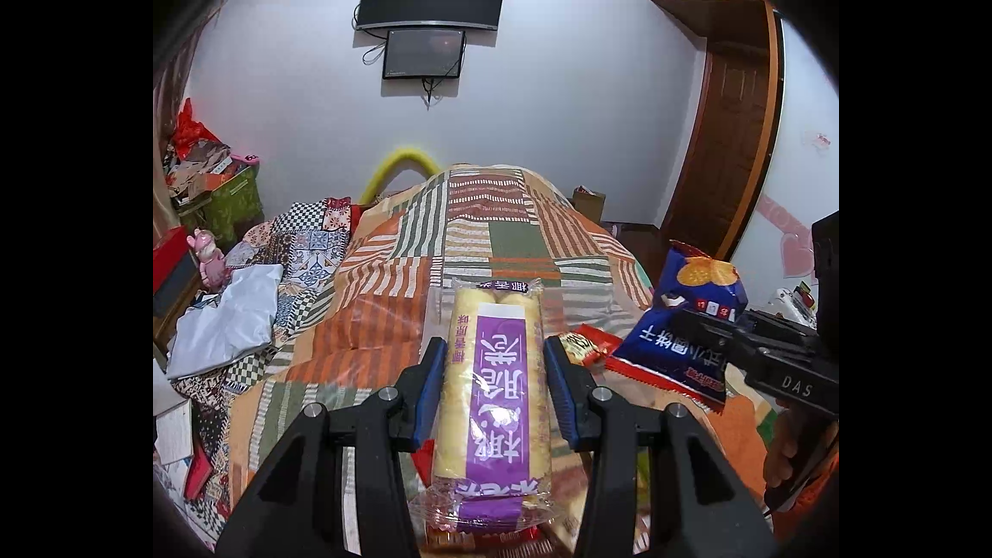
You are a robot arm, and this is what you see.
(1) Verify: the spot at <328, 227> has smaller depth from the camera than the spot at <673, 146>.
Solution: yes
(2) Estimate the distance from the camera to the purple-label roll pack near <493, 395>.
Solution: 9.4 cm
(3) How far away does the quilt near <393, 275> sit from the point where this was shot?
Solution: 40.4 cm
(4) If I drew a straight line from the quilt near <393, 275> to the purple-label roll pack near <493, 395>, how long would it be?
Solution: 35.5 cm
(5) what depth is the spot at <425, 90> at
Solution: 109.9 cm
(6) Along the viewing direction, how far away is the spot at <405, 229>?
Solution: 51.9 cm
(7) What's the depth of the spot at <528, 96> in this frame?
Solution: 125.6 cm
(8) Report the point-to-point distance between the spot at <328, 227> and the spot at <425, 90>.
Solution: 90.6 cm
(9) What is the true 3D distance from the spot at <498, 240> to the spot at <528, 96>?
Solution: 124.3 cm
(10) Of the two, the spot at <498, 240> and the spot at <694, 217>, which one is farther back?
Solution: the spot at <694, 217>
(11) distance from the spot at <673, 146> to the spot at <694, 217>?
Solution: 63.9 cm
